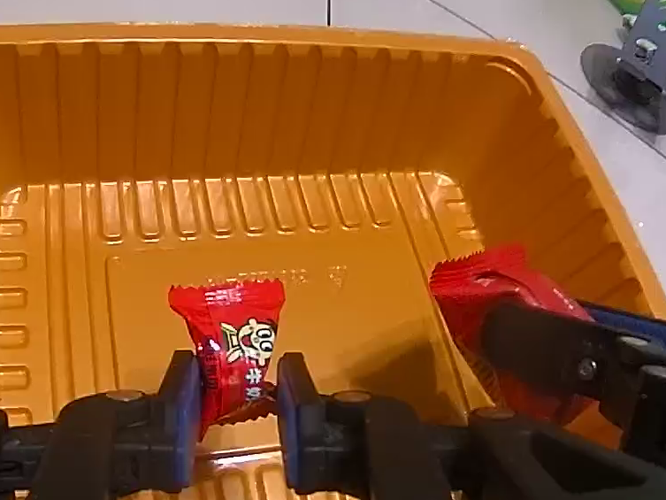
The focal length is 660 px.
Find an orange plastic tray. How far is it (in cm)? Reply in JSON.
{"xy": [69, 175], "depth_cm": 27.5}
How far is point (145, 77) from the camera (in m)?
0.254
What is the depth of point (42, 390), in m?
0.222
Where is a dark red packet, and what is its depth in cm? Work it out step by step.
Pixel: (231, 319)
Edges: (223, 282), (255, 417)
Span in the image = sqrt((255 - 223)^2 + (417 - 282)^2) = 139 px
Actual span: about 3.5 cm
Depth = focal length * actual span / span in the image = 660 * 3.5 / 139 = 16.6 cm
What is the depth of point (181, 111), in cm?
26.9
